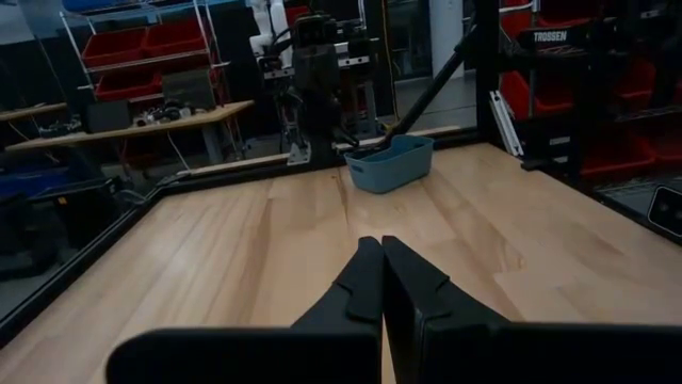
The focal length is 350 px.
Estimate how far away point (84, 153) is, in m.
2.899
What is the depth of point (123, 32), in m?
3.212
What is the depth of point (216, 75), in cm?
329.3
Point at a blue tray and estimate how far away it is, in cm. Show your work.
Position in the image: (394, 166)
Edges: (352, 178), (433, 149)
Size in pixels = √((433 - 352)² + (178 - 149)²) = 86 px
True size ≈ 15.6 cm
Distance from the camera = focal length × true size / size in pixels = 350 × 15.6 / 86 = 63.5 cm
